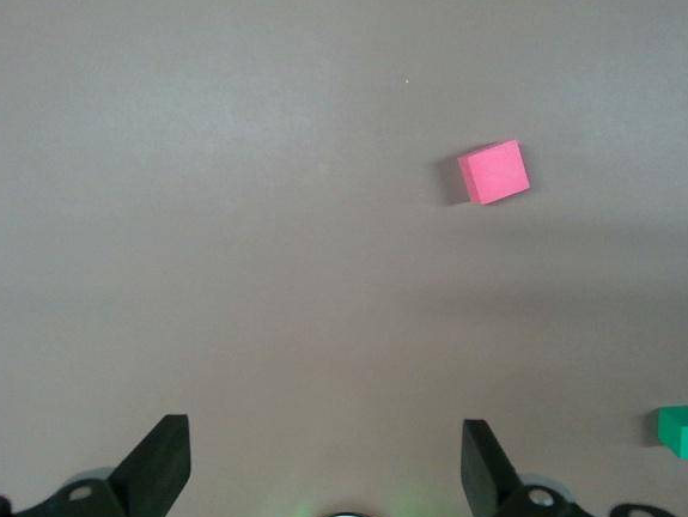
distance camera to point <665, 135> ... 57.0 centimetres
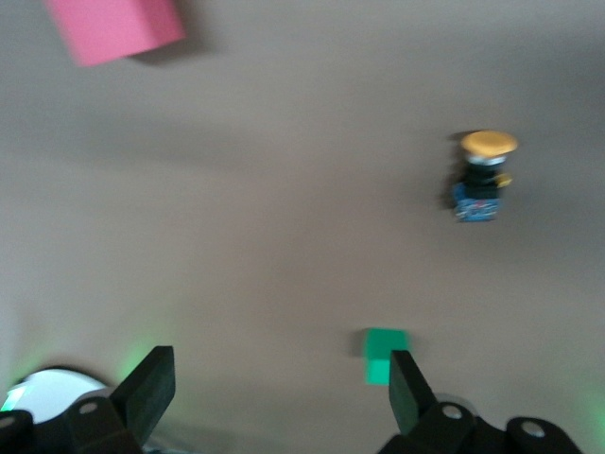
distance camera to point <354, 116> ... 32.9 centimetres
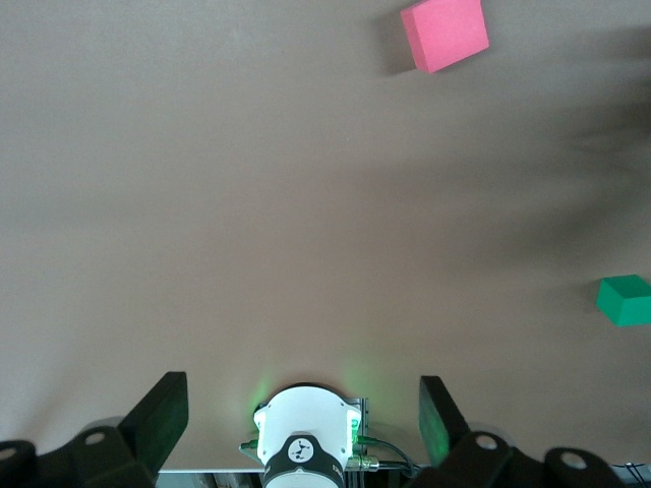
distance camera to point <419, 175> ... 49.0 centimetres
